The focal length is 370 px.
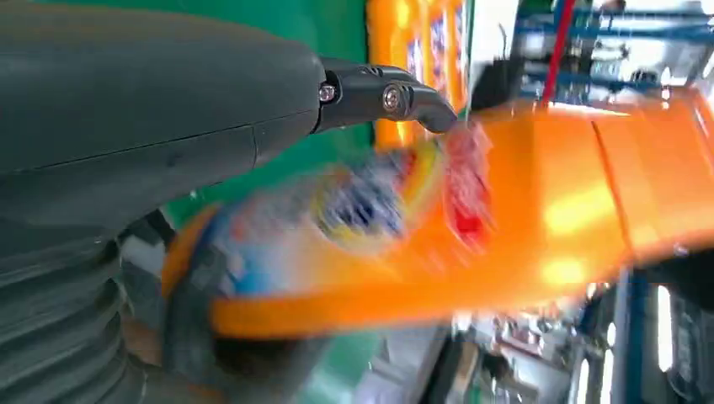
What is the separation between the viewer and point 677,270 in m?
5.660

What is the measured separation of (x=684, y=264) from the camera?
559.2 centimetres

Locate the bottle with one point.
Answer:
(471, 227)
